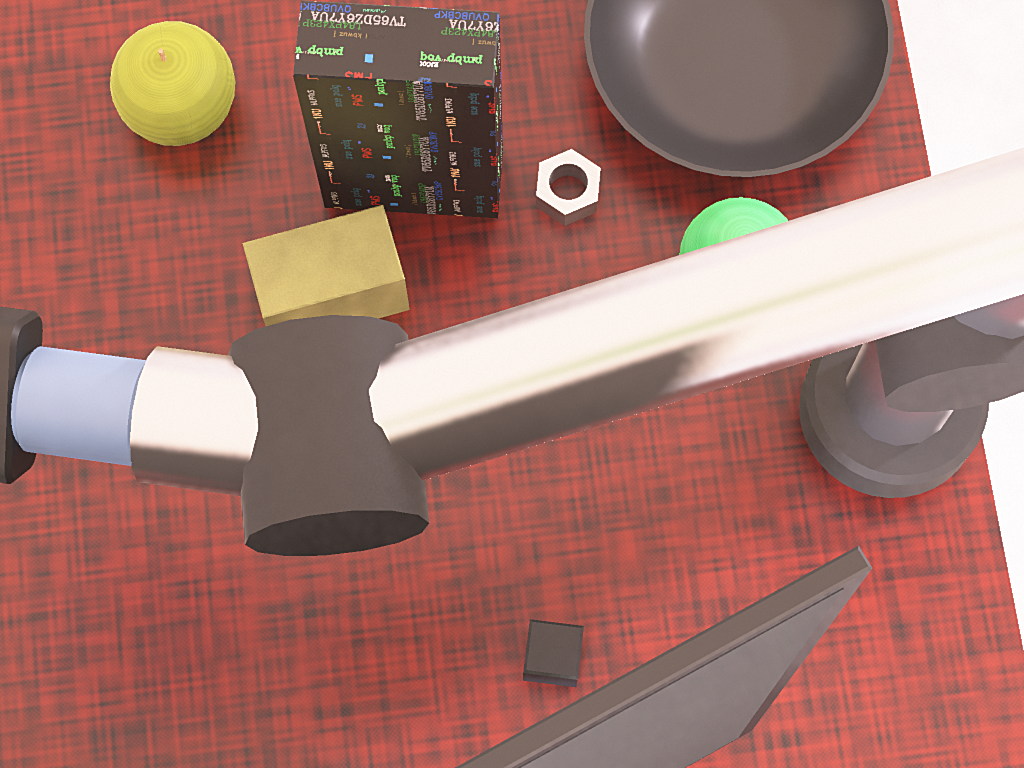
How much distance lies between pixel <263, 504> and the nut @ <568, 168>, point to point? 39.9 cm
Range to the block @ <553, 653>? 106.5 cm
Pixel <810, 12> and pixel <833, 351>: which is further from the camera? Pixel <810, 12>
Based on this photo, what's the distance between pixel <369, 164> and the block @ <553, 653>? 26.0 cm
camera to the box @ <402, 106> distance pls 102.6 cm
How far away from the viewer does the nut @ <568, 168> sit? 115.5 cm
